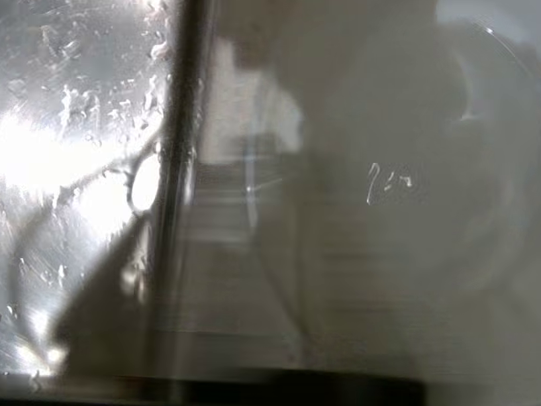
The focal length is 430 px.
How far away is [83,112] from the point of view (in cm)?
32.9

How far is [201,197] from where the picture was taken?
34.2cm

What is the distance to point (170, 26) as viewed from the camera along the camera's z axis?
32.8 centimetres

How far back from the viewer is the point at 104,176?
338 mm

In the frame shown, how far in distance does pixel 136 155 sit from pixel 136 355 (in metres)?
0.17

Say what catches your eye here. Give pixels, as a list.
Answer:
- pale round bowl [412, 203]

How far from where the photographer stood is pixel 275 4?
0.34 meters

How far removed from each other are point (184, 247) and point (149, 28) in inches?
6.93

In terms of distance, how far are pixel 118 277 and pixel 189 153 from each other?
11.9 cm

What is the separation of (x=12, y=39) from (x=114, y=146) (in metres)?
0.11

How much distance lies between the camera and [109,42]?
32.4 centimetres

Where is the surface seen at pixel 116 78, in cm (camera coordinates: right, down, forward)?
(-12.3, -9.9, 32.9)

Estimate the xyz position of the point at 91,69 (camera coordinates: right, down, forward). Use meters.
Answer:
(-0.142, -0.106, 0.325)

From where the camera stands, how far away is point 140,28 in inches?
12.83

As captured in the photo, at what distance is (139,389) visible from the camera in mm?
354
